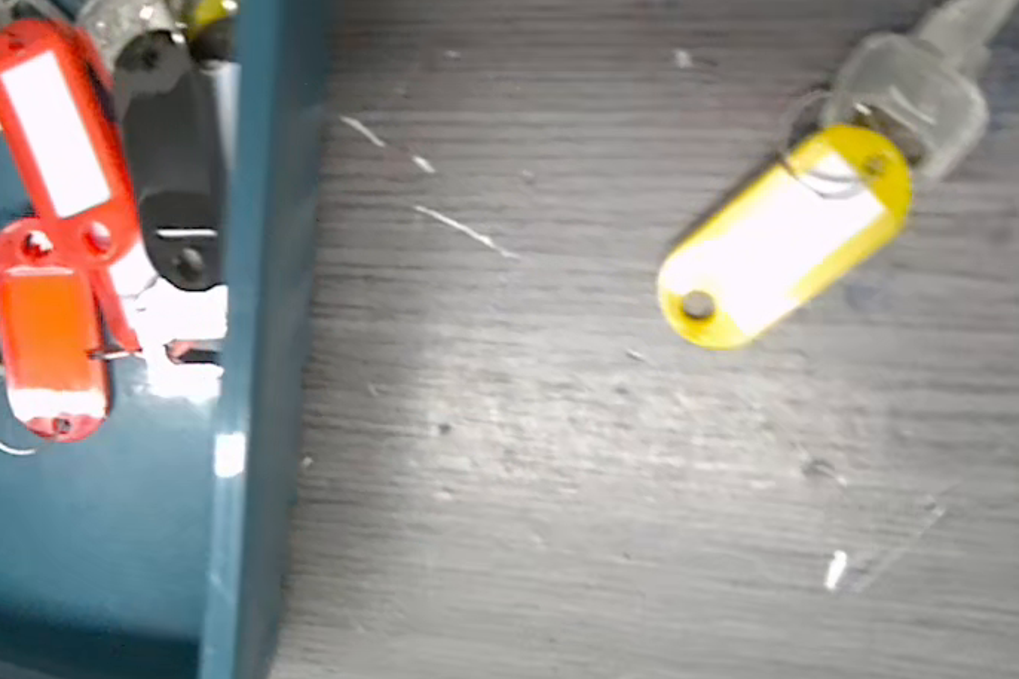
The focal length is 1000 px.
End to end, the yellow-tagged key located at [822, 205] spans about 50 millimetres.
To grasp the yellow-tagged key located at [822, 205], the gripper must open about 22 millimetres.
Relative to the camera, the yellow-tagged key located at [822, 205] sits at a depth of 176 millimetres.
